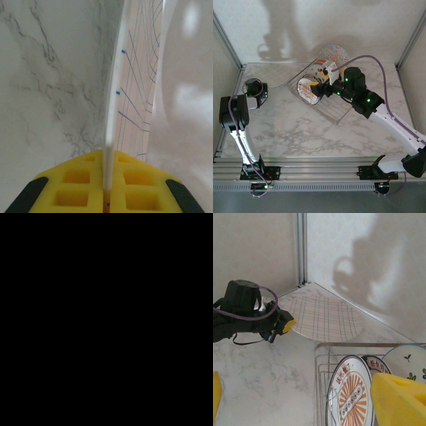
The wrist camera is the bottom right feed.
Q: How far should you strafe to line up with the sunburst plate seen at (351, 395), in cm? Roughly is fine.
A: 10 to the right
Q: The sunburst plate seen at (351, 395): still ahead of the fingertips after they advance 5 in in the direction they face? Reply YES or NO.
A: YES
